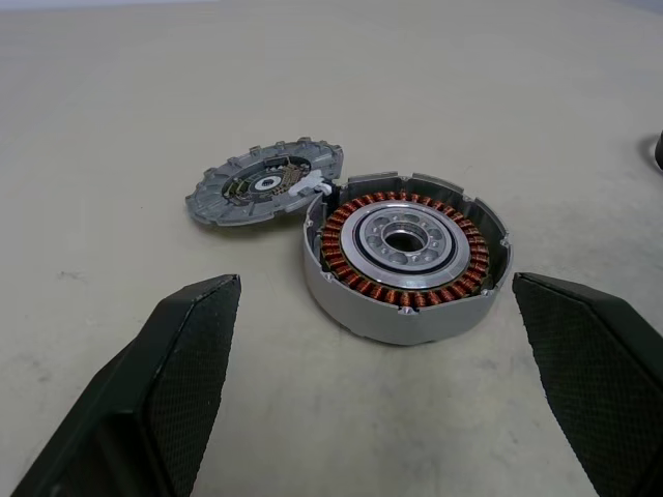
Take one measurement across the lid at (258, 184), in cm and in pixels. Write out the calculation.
Physical size ≈ 8.9 cm
Opposite edges: (187, 208), (342, 156)
Size in pixels = √((342 − 187)² + (208 − 156)²) = 163 px
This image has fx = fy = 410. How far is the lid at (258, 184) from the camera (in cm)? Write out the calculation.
Distance = focal length × physical size ÷ size in pixels = 410 × 8.9 ÷ 163 = 22.4 cm
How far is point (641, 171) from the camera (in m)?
0.28
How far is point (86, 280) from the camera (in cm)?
19.4
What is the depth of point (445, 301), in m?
0.17
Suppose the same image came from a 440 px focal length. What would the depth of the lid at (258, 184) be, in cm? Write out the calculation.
Distance = focal length × physical size ÷ size in pixels = 440 × 8.9 ÷ 163 = 24.0 cm
